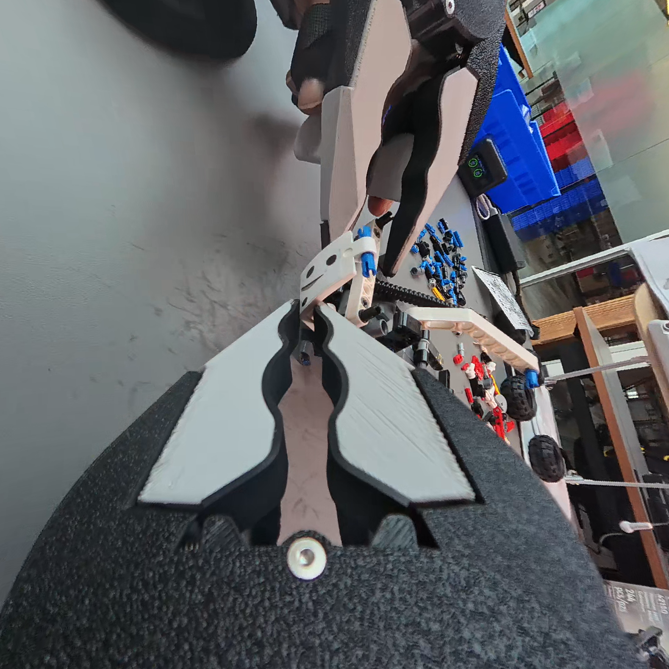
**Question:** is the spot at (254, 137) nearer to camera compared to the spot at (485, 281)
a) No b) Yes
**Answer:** b

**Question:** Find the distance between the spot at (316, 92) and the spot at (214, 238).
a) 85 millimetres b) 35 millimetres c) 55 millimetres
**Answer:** a

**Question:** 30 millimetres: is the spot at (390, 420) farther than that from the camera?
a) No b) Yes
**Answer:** b

